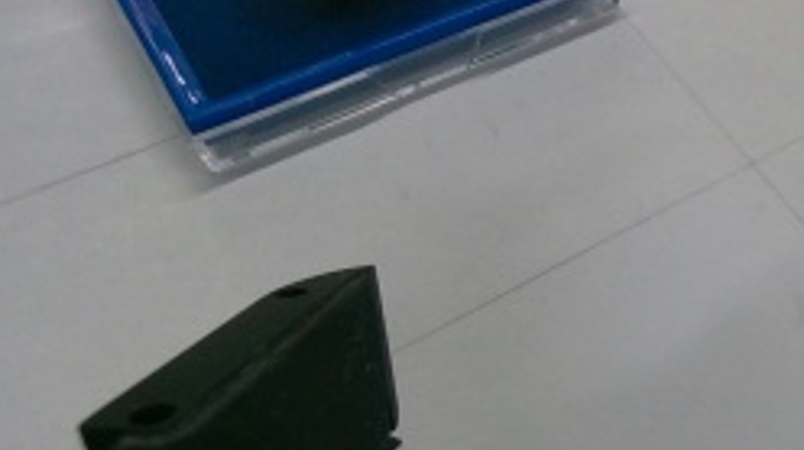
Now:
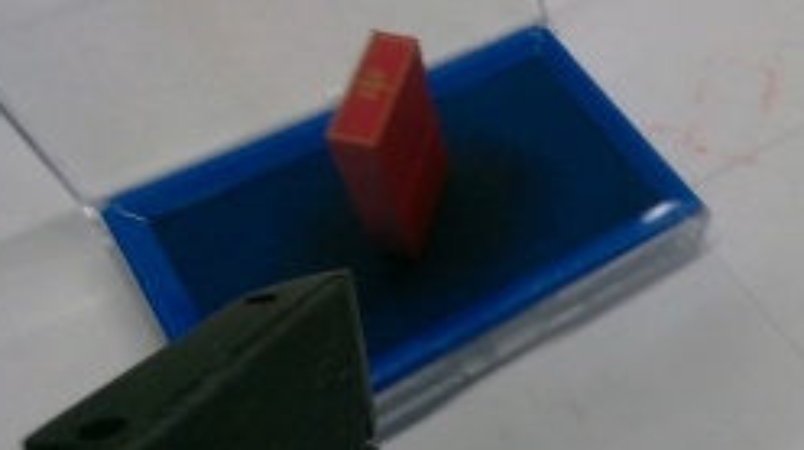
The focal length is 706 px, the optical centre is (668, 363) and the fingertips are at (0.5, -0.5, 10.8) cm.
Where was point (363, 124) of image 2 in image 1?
out of view
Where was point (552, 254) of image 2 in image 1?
out of view
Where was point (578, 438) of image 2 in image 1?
[493, 151]
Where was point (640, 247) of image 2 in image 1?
out of view
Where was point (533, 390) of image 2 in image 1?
[457, 113]
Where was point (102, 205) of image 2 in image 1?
out of view
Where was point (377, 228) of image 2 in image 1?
out of view
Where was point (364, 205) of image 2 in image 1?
out of view
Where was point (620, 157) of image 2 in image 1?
out of view
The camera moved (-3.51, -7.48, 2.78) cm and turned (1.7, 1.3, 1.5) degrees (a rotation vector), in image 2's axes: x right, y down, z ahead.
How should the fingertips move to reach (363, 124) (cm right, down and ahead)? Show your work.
In image 1: out of view, so can't triangulate
Estimated depth ≈ 14.6 cm
Right of the camera = (x - centre x) * depth / focal length = (363 - 668) * 14.6 / 706 = -6.3 cm
Down from the camera = (y - centre y) * depth / focal length = (124 - 363) * 14.6 / 706 = -4.9 cm
From the fingertips = (right, down, depth) - fingertips = (-6.3, -4.9, 14.6) - (0.5, -0.5, 10.8) = (-6.8, -4.4, 3.8) cm
Between the fingers? no
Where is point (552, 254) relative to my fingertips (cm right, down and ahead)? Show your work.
In image 1: out of view, so can't triangulate
Estimated depth ≈ 18.6 cm
Right of the camera = (x - centre x) * depth / focal length = (552 - 668) * 18.6 / 706 = -3.1 cm
Down from the camera = (y - centre y) * depth / focal length = (254 - 363) * 18.6 / 706 = -2.9 cm
From the fingertips = (right, down, depth) - fingertips = (-3.1, -2.9, 18.6) - (0.5, -0.5, 10.8) = (-3.6, -2.4, 7.8) cm
Between the fingers? no
